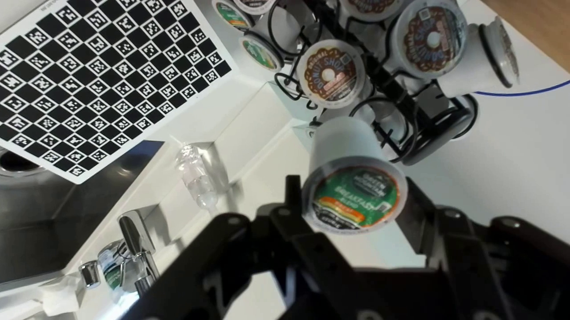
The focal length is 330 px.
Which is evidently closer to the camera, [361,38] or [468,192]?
[361,38]

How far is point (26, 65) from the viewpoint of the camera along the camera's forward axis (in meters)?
0.36

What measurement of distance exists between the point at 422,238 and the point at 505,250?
0.094 ft

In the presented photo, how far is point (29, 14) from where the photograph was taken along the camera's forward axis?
1.087 ft

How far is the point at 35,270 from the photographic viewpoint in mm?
820

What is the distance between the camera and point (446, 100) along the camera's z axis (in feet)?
0.87

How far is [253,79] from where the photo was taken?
0.63 metres

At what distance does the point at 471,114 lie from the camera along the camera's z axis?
25.1 centimetres

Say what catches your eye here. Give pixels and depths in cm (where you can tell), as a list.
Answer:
- wire pod stand (392, 89)
- checkered marker board (102, 89): 41.0 cm
- Breakfast Blend coffee pod (355, 180): 14.0 cm
- Original Donut Shop pod (330, 74): 23.6 cm

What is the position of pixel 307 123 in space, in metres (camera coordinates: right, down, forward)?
(0.040, -0.075, 0.648)

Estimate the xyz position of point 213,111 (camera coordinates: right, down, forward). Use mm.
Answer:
(-144, -99, 643)

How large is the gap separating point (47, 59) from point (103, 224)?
0.51 metres

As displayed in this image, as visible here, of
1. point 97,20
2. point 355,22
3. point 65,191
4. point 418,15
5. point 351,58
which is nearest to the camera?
point 418,15

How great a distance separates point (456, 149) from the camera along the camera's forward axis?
27.19 inches

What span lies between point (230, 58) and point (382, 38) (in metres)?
0.27

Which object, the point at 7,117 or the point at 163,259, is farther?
the point at 163,259

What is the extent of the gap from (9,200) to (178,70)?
66.3cm

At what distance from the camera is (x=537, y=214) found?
2.101 ft
